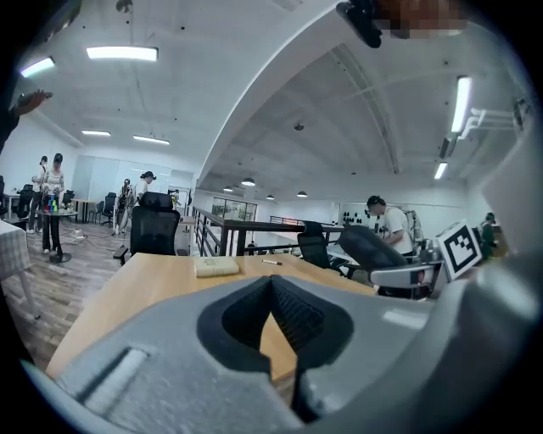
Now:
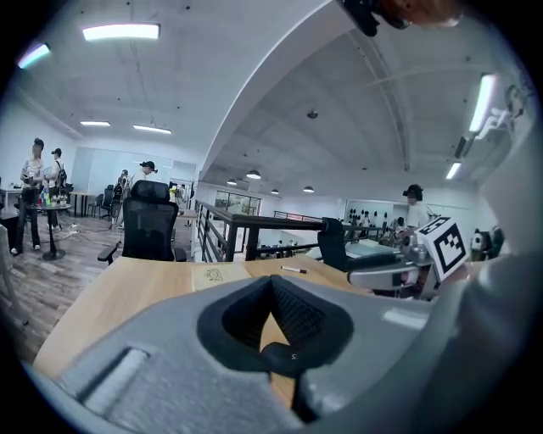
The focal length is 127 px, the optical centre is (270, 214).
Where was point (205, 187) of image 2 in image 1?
[202, 194]
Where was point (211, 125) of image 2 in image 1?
[207, 135]
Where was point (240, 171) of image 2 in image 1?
[236, 178]
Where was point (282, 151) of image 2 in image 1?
[275, 159]
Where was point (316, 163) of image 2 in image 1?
[308, 169]
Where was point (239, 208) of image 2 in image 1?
[236, 214]
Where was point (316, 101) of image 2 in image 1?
[305, 112]
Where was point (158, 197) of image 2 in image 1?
[162, 206]
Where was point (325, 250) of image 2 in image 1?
[306, 250]
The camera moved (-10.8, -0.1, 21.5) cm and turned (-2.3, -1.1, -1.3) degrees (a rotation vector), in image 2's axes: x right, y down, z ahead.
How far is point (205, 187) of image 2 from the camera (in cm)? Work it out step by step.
Match in image 1: (202, 194)
Lens distortion: small
Without the rotation = (202, 194) rotated by (2.3, 1.1, 1.3) degrees = (205, 187)
Parallax in x = 205 - 205 = 0 px, too small to triangulate
Estimated depth ≈ 594.0 cm
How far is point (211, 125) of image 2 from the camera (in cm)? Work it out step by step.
Match in image 1: (207, 135)
Lens distortion: too large to triangulate
Estimated depth ≈ 344.4 cm
